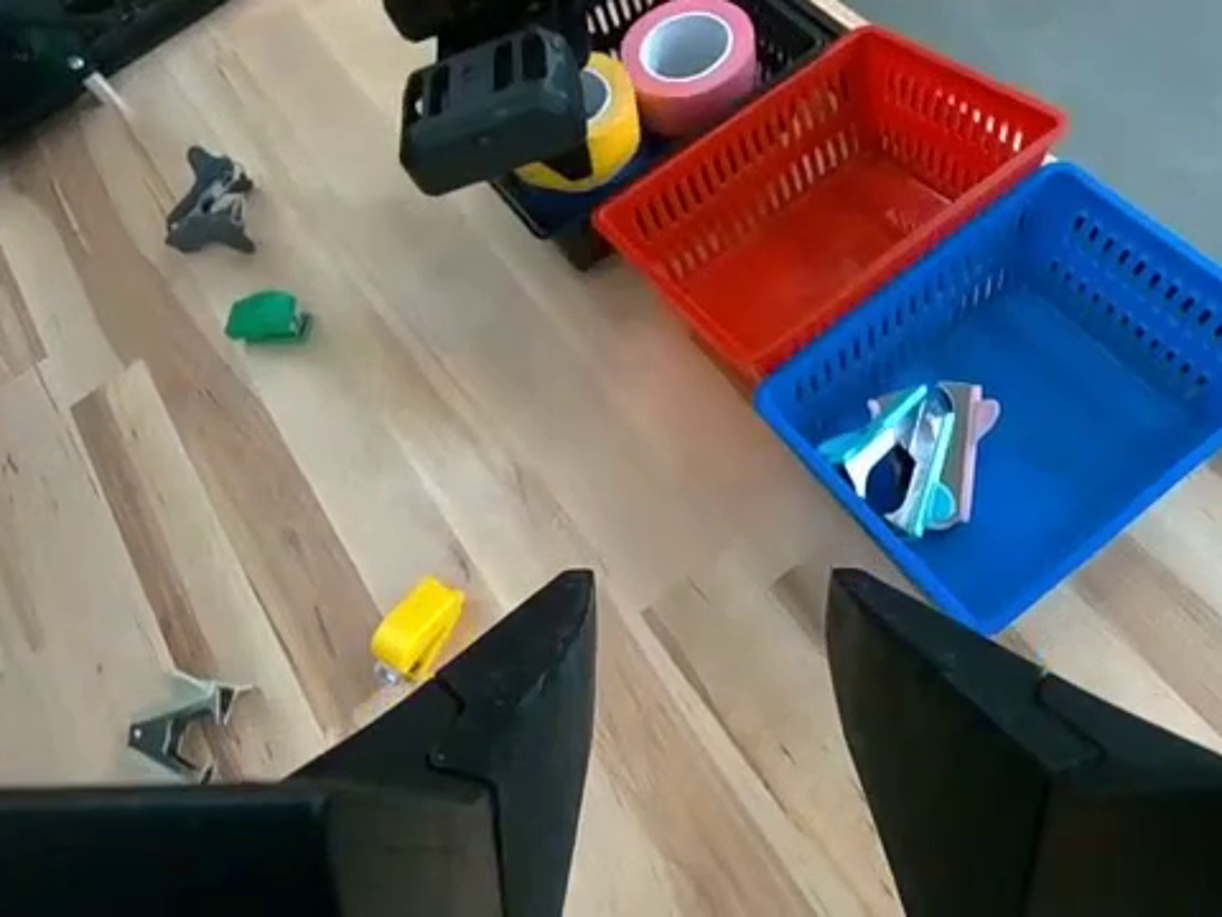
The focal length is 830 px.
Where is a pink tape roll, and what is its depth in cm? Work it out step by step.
Location: (688, 47)
Opposite edges: (634, 84), (754, 44)
Size in the image = √((754 - 634)² + (84 - 44)²) = 126 px
Real size ≈ 5.7 cm
Distance = focal length · real size / size in the image = 830 · 5.7 / 126 = 37.5 cm
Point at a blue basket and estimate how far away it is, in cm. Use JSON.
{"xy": [1062, 306], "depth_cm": 34.0}
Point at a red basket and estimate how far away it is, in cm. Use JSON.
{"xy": [795, 207], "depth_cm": 38.8}
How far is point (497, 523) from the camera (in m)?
0.358
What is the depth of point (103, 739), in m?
0.352
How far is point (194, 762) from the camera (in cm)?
34.0
